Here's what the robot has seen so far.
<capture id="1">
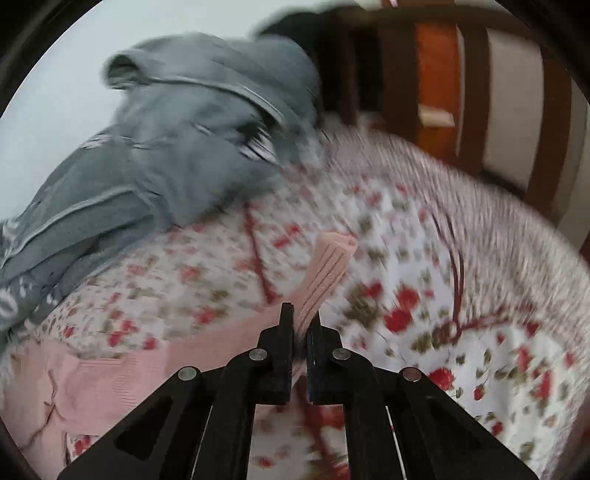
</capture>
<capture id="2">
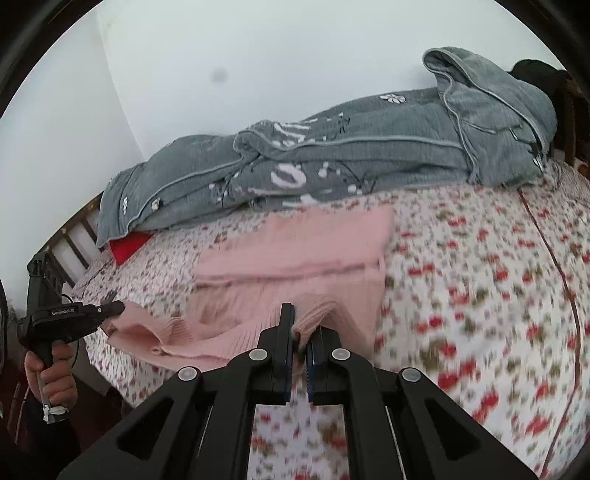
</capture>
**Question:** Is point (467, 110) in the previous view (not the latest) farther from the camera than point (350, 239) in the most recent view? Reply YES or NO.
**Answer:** NO

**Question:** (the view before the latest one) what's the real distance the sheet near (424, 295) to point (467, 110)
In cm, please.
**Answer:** Approx. 25.0 cm

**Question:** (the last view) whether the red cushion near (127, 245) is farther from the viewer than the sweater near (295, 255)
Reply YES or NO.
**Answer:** YES

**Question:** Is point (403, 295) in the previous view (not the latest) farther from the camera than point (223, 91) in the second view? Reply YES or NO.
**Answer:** NO

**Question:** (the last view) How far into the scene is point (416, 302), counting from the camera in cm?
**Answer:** Approx. 24.7 cm

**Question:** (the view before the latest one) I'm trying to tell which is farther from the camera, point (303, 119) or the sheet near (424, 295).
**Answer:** Point (303, 119)

